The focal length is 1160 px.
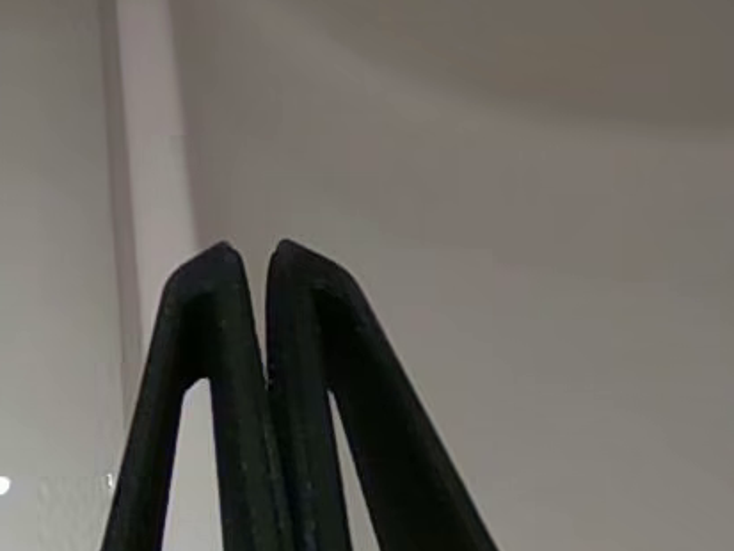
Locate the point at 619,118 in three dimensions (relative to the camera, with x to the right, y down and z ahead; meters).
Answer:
(0.094, -0.060, 0.476)

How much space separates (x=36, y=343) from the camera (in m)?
0.324

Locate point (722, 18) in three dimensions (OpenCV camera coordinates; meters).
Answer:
(0.131, -0.097, 0.477)

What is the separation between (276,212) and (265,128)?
42 mm

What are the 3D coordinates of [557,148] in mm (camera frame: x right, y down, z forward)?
(68, -47, 459)

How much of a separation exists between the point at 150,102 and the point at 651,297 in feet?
0.631

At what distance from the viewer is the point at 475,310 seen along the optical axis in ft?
1.299

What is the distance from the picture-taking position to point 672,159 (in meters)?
0.465

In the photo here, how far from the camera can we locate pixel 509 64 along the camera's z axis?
468mm

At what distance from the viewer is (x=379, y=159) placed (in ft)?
1.439

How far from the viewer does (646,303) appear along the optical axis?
0.412 metres

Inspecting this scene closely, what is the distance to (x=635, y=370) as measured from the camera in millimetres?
390

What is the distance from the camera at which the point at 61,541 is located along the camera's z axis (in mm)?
282

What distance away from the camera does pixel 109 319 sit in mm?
333
